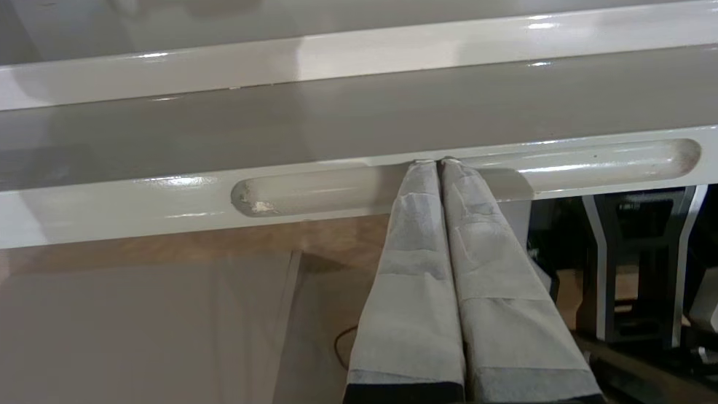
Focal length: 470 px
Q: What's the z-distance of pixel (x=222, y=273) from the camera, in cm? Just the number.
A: 85
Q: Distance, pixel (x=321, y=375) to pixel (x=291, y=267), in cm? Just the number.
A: 19
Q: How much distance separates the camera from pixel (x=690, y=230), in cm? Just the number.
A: 61
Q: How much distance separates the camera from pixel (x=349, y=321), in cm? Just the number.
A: 99
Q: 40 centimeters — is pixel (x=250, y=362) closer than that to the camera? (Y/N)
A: N.
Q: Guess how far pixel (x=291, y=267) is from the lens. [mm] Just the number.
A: 842
